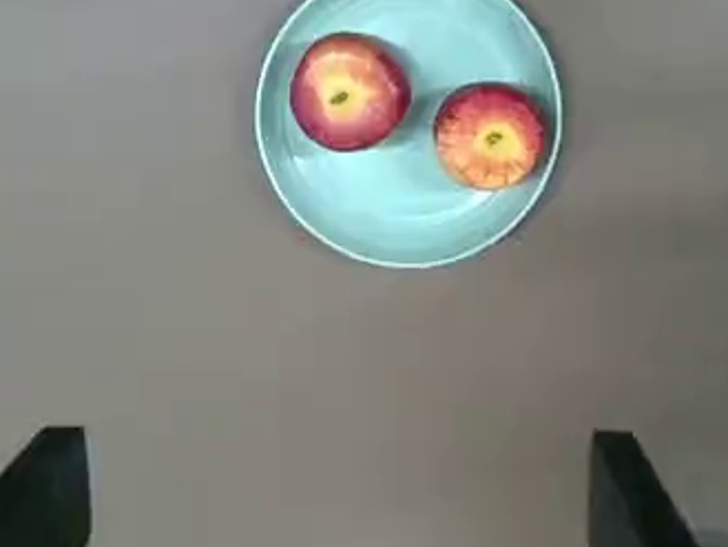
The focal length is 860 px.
1. Is the green plate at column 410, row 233 beyond where the jaws end up after a 70 centimetres advance along their pointing direction? Reply YES or NO.
NO.
2. Sideways adjustment for the green plate?
Right: 1.6 centimetres.
